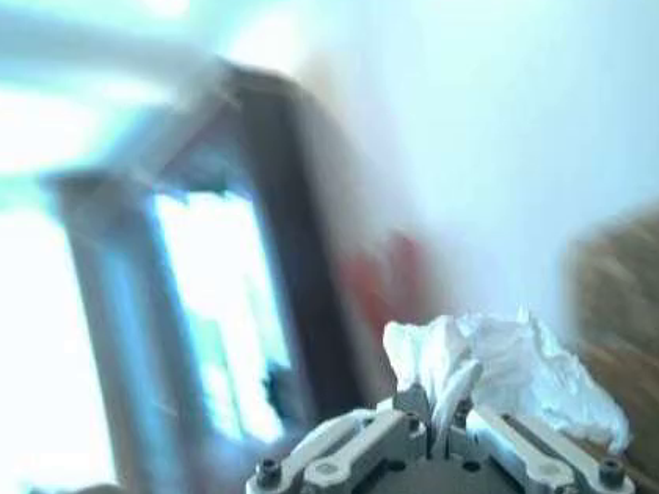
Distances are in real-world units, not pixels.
The direct distance between the spot at pixel (512, 149) and the spot at pixel (87, 336) works out to 8.2 feet.
From where the picture was taken, the spot at pixel (87, 336) is about 10.3 feet away.
The spot at pixel (372, 13) has a depth from the camera of 7.5 feet.
The distance between the camera and the spot at pixel (308, 52) comes out to 8.3 feet.
